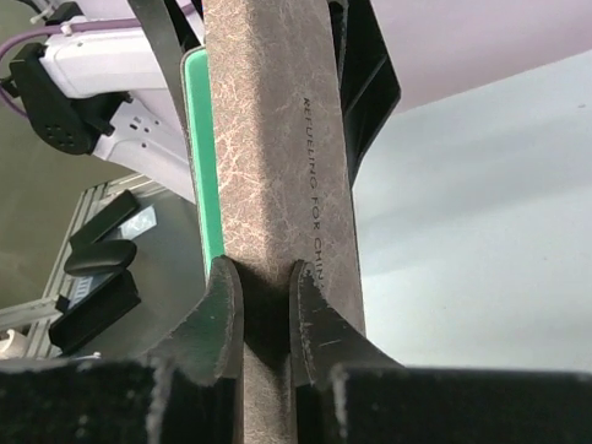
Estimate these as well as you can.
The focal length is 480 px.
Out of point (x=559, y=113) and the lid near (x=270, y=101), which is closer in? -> Between the lid near (x=270, y=101) and point (x=559, y=113), the nearer to the camera turns out to be the lid near (x=270, y=101).
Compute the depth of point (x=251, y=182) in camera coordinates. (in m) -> From where the picture was taken, point (x=251, y=182) is about 0.147m away.
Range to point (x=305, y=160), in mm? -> Point (x=305, y=160) sits 169mm from the camera.
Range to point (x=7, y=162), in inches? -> The distance from the camera to point (x=7, y=162) is 61.2in.
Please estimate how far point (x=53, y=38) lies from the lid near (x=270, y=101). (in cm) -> Point (x=53, y=38) and the lid near (x=270, y=101) are 37.2cm apart.
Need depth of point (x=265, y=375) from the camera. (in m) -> Measured from the camera, point (x=265, y=375) is 0.145m away.
